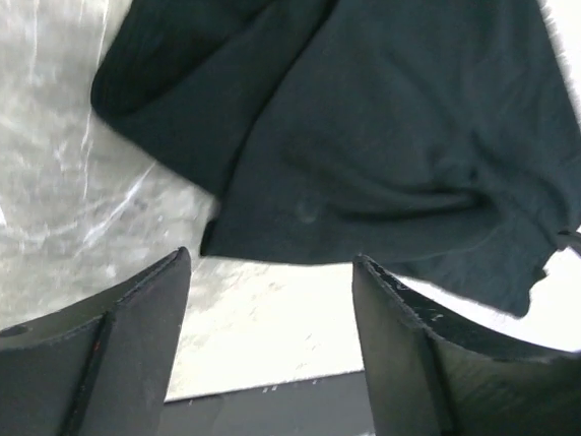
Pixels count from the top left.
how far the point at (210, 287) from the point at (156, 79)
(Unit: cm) roughly 13.5 cm
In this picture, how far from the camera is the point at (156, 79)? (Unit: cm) That's 17.3 cm.
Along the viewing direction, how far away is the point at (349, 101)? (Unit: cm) Depth: 23.6 cm.
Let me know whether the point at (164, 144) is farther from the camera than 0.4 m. No.
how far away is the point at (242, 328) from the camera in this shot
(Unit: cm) That's 29.4 cm.
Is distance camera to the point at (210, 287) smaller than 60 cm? Yes.
